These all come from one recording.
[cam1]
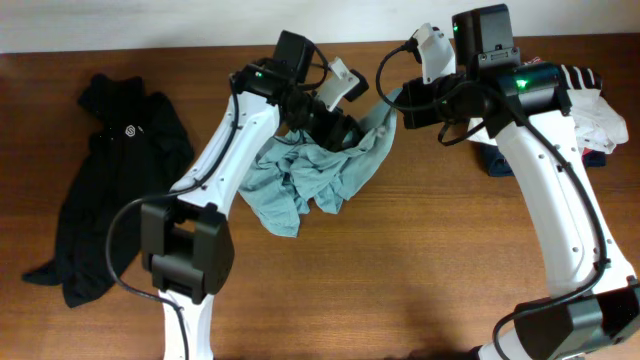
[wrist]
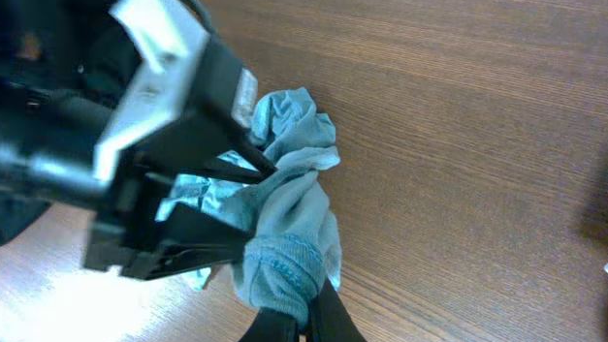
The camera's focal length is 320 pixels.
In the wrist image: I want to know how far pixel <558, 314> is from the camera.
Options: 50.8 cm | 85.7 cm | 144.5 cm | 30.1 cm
30.1 cm
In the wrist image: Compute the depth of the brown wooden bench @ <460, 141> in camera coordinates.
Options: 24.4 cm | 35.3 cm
35.3 cm
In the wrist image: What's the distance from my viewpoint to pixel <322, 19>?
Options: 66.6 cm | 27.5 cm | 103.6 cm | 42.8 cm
42.8 cm
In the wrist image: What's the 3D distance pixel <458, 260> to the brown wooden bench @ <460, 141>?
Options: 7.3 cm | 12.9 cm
12.9 cm
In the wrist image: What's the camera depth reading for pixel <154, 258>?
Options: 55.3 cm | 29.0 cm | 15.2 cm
15.2 cm
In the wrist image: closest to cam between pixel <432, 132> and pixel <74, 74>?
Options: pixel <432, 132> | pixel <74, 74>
pixel <432, 132>
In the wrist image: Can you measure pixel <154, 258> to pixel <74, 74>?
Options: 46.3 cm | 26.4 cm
46.3 cm
